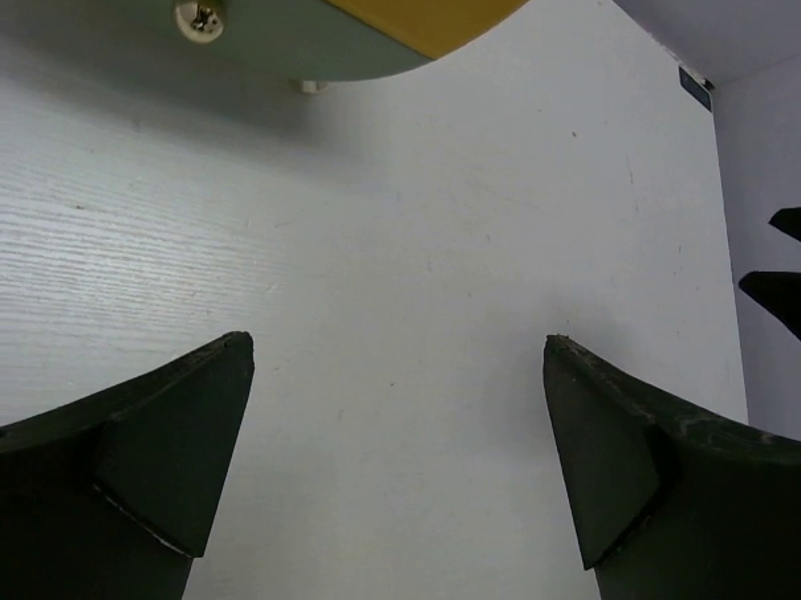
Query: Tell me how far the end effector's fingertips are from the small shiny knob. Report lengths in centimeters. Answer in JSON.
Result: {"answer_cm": 17.6}
